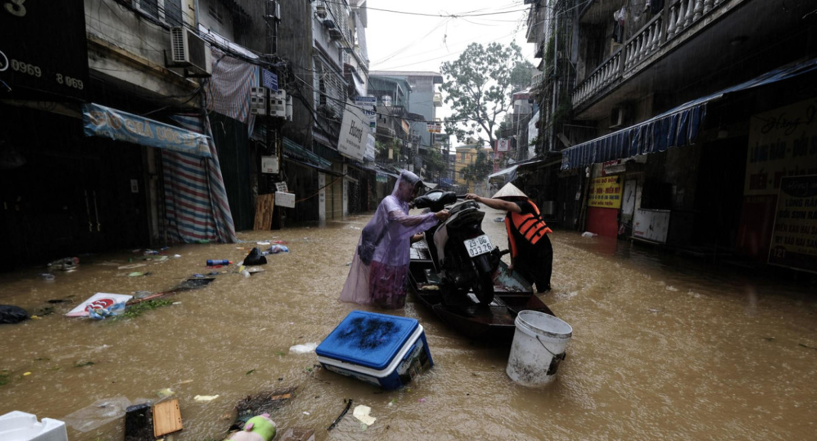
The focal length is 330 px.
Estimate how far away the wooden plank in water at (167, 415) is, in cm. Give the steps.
Endpoints: (168, 399), (167, 434)
Actual size: about 18.4 cm
Size in the image = sqrt((168 - 167)^2 + (434 - 399)^2) = 35 px
Depth = focal length * actual size / size in the image = 330 * 18.4 / 35 = 173.5 cm
